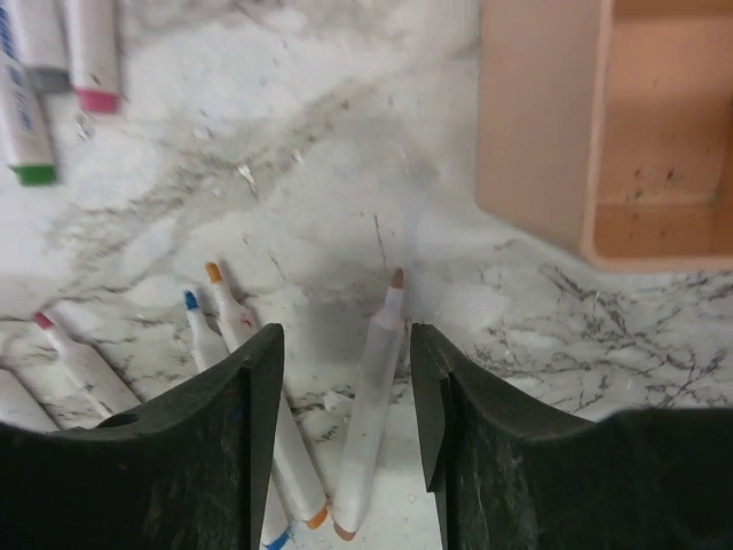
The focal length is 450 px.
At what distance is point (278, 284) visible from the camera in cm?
16.7

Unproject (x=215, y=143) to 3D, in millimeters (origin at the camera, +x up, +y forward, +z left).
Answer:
(46, 156, 53)

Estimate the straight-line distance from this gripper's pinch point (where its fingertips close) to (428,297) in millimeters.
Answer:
35

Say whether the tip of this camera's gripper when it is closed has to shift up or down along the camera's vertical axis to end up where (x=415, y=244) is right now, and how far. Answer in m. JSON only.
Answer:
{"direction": "up", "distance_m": 0.030}

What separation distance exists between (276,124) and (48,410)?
0.487ft

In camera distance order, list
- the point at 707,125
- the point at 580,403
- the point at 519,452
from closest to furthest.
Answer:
the point at 519,452
the point at 707,125
the point at 580,403

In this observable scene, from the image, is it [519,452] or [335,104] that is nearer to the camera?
[519,452]

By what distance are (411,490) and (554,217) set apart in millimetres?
143

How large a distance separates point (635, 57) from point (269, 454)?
0.16 meters

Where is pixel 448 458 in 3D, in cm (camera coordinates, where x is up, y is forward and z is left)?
(-3.7, 9.1, -1.6)

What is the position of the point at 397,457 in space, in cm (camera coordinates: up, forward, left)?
(-7.3, 18.2, -1.2)

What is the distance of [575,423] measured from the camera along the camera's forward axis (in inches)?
2.75

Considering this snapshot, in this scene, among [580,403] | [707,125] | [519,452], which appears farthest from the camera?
[580,403]

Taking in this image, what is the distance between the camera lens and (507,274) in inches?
6.41

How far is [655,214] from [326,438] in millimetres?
146

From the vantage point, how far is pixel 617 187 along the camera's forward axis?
0.500 ft

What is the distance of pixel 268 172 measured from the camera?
15.7 centimetres

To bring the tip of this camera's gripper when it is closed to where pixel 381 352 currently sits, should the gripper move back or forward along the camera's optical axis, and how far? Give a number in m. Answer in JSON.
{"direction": "forward", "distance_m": 0.019}

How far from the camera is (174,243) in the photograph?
0.539 feet

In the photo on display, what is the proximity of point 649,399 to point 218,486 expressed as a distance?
16.5cm

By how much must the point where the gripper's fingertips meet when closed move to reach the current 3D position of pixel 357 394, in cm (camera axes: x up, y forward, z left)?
(-2.7, 2.4, -0.3)

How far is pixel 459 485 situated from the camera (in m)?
0.08

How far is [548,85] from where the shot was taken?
0.09 meters

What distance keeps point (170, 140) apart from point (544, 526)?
157 mm

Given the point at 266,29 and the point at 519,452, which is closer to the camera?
the point at 519,452

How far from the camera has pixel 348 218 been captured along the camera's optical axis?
16.0 centimetres

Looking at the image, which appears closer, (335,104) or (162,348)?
(335,104)
